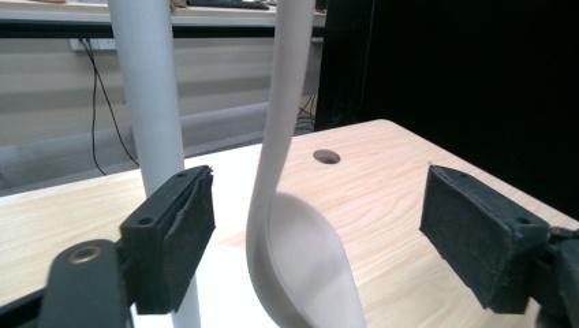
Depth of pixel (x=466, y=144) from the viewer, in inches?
46.7 inches or so.
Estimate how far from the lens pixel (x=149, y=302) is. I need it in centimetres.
About 6.8 centimetres from the camera.
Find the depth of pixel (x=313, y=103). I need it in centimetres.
Its depth is about 200.4 centimetres.
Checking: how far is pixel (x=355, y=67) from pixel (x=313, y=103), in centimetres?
About 62.2 centimetres apart.
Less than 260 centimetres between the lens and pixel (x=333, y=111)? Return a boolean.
True
